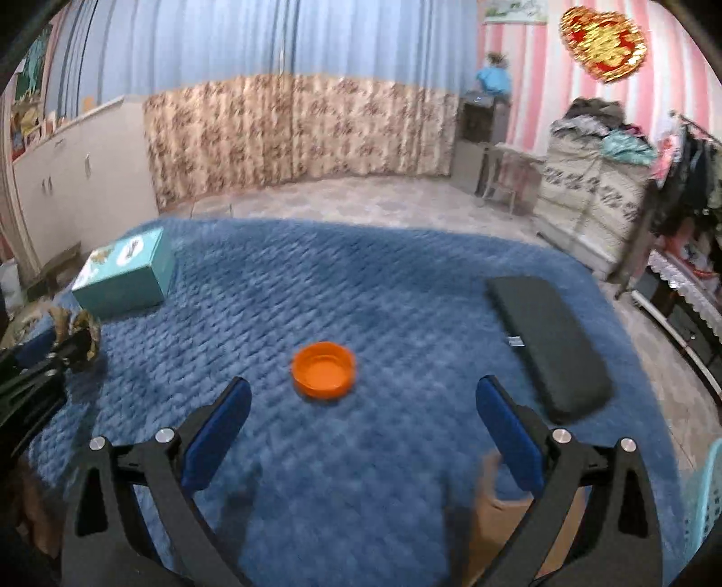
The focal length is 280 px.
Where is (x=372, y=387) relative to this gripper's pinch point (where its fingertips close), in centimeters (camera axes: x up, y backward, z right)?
(-2.5, -5.1, 0.5)

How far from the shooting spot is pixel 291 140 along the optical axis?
6.261 feet

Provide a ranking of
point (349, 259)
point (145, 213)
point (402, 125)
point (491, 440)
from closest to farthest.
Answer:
point (491, 440) → point (349, 259) → point (145, 213) → point (402, 125)

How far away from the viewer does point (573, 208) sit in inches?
54.97

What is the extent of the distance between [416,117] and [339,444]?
8.950 feet

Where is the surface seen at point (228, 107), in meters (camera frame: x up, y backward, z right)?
(1.381, -1.505, -0.983)

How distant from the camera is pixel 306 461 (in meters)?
0.136

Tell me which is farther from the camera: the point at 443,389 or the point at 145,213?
the point at 145,213

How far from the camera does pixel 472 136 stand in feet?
7.153

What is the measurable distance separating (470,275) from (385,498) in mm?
227

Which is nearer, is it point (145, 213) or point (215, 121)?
point (145, 213)

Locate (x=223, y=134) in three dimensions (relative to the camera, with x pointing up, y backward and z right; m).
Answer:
(1.203, -1.623, -1.043)

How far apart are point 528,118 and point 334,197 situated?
6.360ft

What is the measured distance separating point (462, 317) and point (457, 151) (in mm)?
2730

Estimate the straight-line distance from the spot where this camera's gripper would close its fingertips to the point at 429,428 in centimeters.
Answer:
6.8

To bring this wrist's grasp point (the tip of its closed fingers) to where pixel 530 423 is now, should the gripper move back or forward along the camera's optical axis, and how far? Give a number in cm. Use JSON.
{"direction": "back", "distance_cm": 6.0}

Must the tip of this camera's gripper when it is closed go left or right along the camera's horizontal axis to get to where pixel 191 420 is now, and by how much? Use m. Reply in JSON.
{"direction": "left", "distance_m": 0.056}

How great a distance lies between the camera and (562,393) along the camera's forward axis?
0.160 metres

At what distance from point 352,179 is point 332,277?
230.5 cm

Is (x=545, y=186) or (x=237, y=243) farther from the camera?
(x=545, y=186)

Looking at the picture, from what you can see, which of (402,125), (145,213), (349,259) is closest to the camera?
(349,259)

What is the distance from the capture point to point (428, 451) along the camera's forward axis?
0.145 meters

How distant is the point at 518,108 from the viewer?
6.060 ft

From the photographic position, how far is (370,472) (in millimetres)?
134

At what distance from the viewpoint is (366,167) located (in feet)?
7.786

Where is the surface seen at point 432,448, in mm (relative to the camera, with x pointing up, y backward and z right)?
(-92, -146, 42)

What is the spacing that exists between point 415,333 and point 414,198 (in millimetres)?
2026
